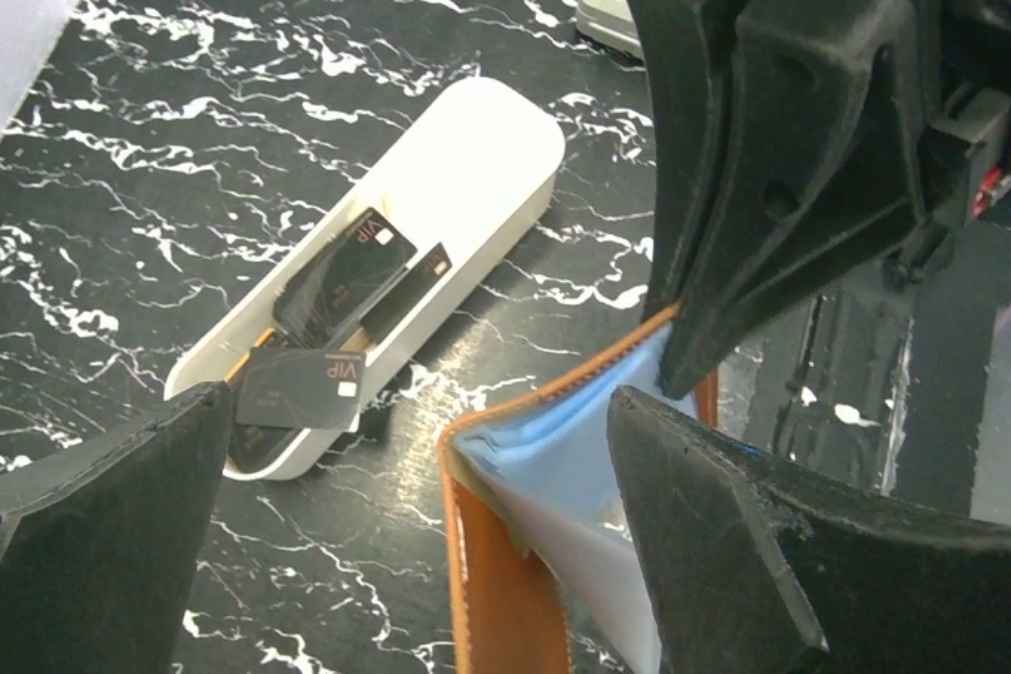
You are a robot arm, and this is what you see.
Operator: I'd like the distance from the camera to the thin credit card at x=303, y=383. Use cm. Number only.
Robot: 43
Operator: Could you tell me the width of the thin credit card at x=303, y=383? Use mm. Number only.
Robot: 54
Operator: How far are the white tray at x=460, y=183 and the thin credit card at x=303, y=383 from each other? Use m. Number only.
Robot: 0.20
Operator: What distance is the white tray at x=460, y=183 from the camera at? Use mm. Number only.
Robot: 495
